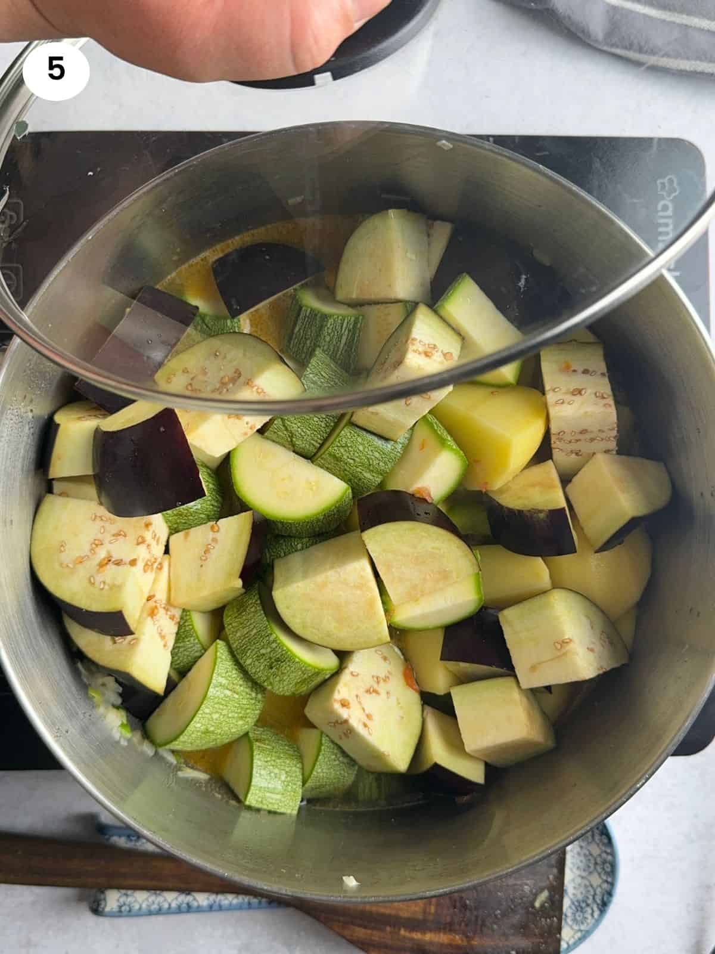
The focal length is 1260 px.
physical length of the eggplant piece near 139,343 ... 2.0 inches
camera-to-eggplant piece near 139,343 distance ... 18.6 inches
